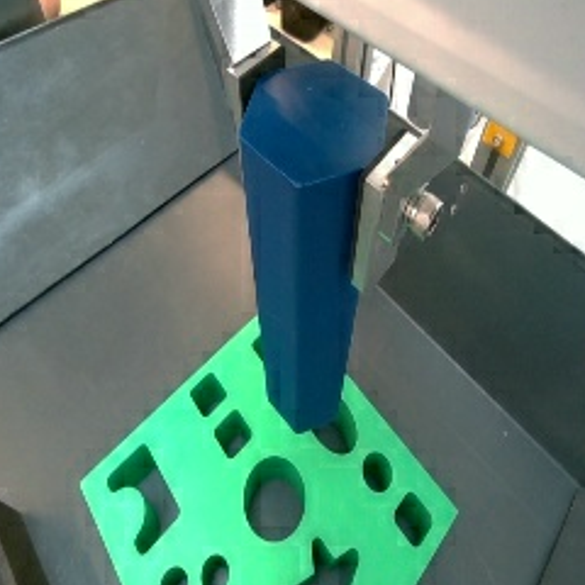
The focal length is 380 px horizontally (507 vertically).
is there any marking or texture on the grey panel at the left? yes, it has pale, cloudy streaks or smudges across it.
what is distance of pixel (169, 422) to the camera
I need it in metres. roughly 0.345 m
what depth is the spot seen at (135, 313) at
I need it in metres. roughly 0.456 m
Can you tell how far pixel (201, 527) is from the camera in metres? roughly 0.307 m
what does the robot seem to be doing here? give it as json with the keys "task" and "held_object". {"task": "holding a peg over a board with shaped holes, probably to insert it", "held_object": "blue hexagonal peg"}
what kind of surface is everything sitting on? it's a plain dark grey surface with grey panels angled up around it.
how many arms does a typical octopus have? eight arms
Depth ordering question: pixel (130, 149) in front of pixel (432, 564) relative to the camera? no
